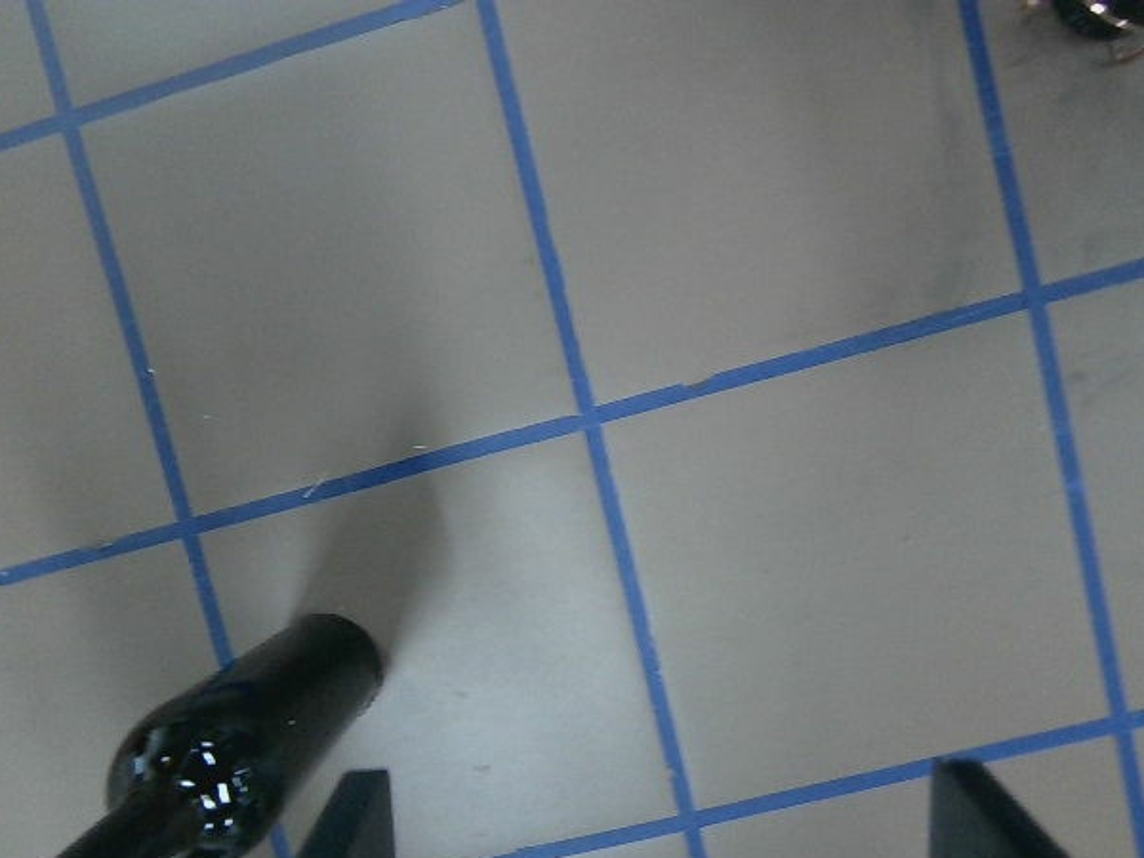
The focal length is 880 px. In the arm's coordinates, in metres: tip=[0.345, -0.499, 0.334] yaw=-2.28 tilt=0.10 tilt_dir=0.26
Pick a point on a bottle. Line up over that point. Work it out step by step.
Bottle: at (206, 773)
Spot straight below the gripper: (662, 539)
Offset right in the image ≈ -0.175 m
Offset up in the image ≈ -0.067 m
Image right, in the arm's axes = (cos(yaw), sin(yaw)) = (cos(-2.28), sin(-2.28)) = (-0.651, -0.759)
Image up, in the arm's axes = (-sin(yaw), cos(yaw)) = (0.759, -0.651)
Move = offset right × image right + offset up × image up = -0.175 × (-0.651, -0.759) + (-0.067) × (0.759, -0.651) = (0.063, 0.176) m
New position = tip + move = (0.345, -0.499) + (0.063, 0.176) = (0.408, -0.323) m
Distance to move = √(0.063² + 0.176²) = 0.187 m
Lined up to begin with (within 0.02 m)? 0.187 ≥ 0.02, so no
